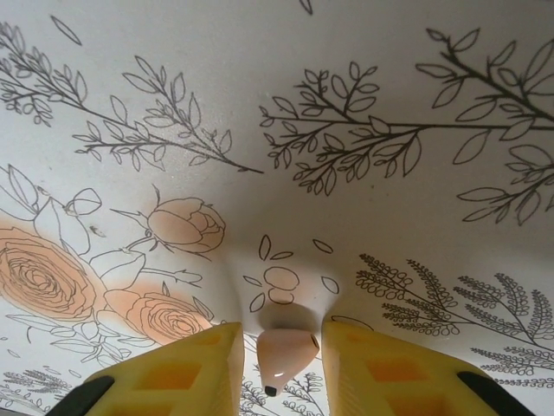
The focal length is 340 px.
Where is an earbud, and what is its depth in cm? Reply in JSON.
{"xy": [286, 350], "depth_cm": 8.7}
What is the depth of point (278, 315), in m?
0.091
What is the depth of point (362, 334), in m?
0.080
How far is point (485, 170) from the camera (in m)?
0.060
